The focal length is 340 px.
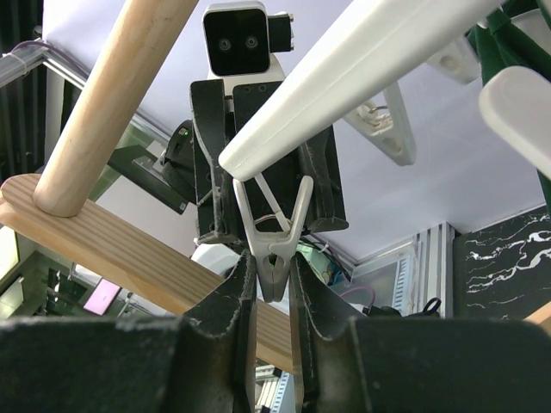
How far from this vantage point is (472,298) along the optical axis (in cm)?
57.3

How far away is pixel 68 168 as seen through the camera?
20.2cm

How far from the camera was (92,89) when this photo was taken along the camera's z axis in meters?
0.184

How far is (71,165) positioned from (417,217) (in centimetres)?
70.4

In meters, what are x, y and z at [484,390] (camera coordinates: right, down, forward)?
(0.018, 0.016, 0.030)

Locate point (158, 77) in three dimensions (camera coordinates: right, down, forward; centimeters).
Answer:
(-25.1, -27.7, 70.0)

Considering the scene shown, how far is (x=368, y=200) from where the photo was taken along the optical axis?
30.16 inches

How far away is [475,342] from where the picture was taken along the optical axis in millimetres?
32

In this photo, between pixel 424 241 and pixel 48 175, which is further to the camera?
pixel 424 241

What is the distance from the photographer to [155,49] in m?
0.177

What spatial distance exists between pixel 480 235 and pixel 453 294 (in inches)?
5.03

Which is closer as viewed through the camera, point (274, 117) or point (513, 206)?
point (274, 117)

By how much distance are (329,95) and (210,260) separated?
410 millimetres

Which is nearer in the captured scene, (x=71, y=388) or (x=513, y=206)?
(x=71, y=388)

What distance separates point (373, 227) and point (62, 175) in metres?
0.719

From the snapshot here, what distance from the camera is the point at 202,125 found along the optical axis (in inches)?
7.45

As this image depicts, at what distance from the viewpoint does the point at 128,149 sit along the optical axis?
0.791 metres
